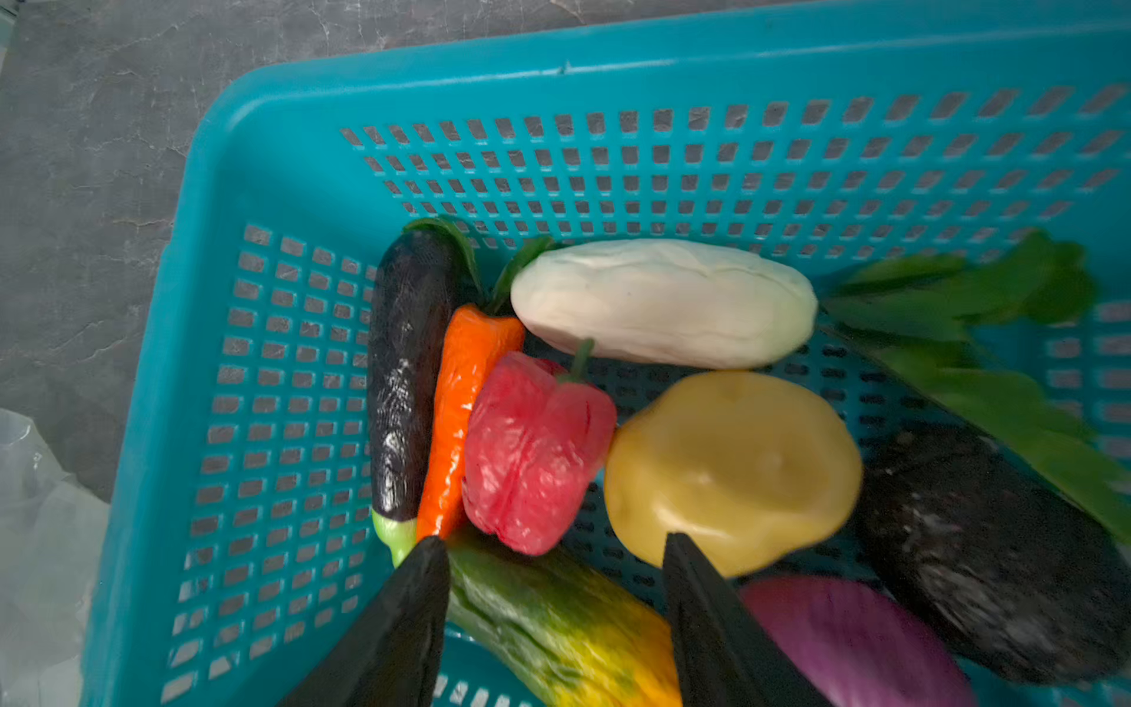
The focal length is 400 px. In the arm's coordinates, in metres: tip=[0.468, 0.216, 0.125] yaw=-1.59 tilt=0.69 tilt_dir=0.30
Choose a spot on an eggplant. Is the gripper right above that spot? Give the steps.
Eggplant: pixel (422, 268)
Spot straight below the gripper: (596, 498)
Gap right in the image ≈ -0.082 m
Gap up in the image ≈ 0.098 m
Image right, in the arm's axes = (cos(yaw), sin(yaw)) = (cos(-1.59), sin(-1.59)) = (-0.019, -1.000)
Image up, in the arm's axes = (-sin(yaw), cos(yaw)) = (1.000, -0.019)
Move = gap right · image right + gap up · image up = -0.082 · (-0.019, -1.000) + 0.098 · (1.000, -0.019) = (0.100, 0.080) m
New position = tip + move = (0.468, 0.216) + (0.100, 0.080) = (0.568, 0.296) m
Distance to move = √(0.100² + 0.080²) = 0.128 m
Lined up (within 0.02 m)? 0.128 ≥ 0.02, so no
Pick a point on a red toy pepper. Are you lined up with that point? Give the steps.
Red toy pepper: pixel (543, 420)
Spot straight below the gripper: (596, 498)
Gap right in the image ≈ -0.016 m
Gap up in the image ≈ 0.031 m
Image right, in the arm's axes = (cos(yaw), sin(yaw)) = (cos(-1.59), sin(-1.59)) = (-0.019, -1.000)
Image up, in the arm's axes = (-sin(yaw), cos(yaw)) = (1.000, -0.019)
Move = gap right · image right + gap up · image up = -0.016 · (-0.019, -1.000) + 0.031 · (1.000, -0.019) = (0.031, 0.015) m
New position = tip + move = (0.468, 0.216) + (0.031, 0.015) = (0.499, 0.231) m
Distance to move = √(0.031² + 0.015²) = 0.034 m
Lined up (within 0.02 m)? 0.034 ≥ 0.02, so no
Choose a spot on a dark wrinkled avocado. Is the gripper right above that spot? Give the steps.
Dark wrinkled avocado: pixel (987, 555)
Spot straight below the gripper: (596, 498)
Gap right in the image ≈ 0.120 m
Gap up in the image ≈ -0.007 m
Image right, in the arm's axes = (cos(yaw), sin(yaw)) = (cos(-1.59), sin(-1.59)) = (-0.019, -1.000)
Image up, in the arm's axes = (-sin(yaw), cos(yaw)) = (1.000, -0.019)
Move = gap right · image right + gap up · image up = 0.120 · (-0.019, -1.000) + (-0.007) · (1.000, -0.019) = (-0.009, -0.120) m
New position = tip + move = (0.468, 0.216) + (-0.009, -0.120) = (0.459, 0.096) m
Distance to move = √((-0.009)² + (-0.120)²) = 0.120 m
Lined up (within 0.02 m)? 0.120 ≥ 0.02, so no
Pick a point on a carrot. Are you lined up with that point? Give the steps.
Carrot: pixel (480, 337)
Spot straight below the gripper: (596, 498)
Gap right in the image ≈ -0.052 m
Gap up in the image ≈ 0.067 m
Image right, in the arm's axes = (cos(yaw), sin(yaw)) = (cos(-1.59), sin(-1.59)) = (-0.019, -1.000)
Image up, in the arm's axes = (-sin(yaw), cos(yaw)) = (1.000, -0.019)
Move = gap right · image right + gap up · image up = -0.052 · (-0.019, -1.000) + 0.067 · (1.000, -0.019) = (0.068, 0.051) m
New position = tip + move = (0.468, 0.216) + (0.068, 0.051) = (0.536, 0.267) m
Distance to move = √(0.068² + 0.051²) = 0.085 m
Lined up (within 0.02 m)? 0.085 ≥ 0.02, so no
